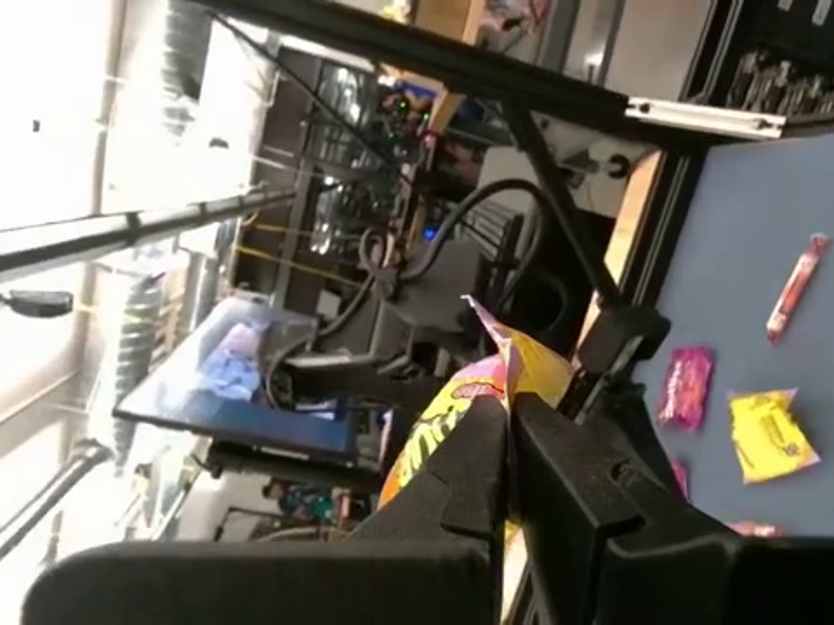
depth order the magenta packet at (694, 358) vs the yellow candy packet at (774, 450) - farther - The magenta packet
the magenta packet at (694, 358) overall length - 0.076 metres
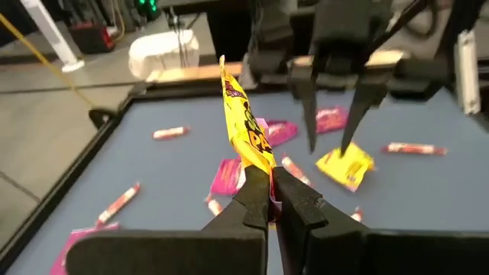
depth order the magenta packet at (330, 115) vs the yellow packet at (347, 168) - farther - The magenta packet
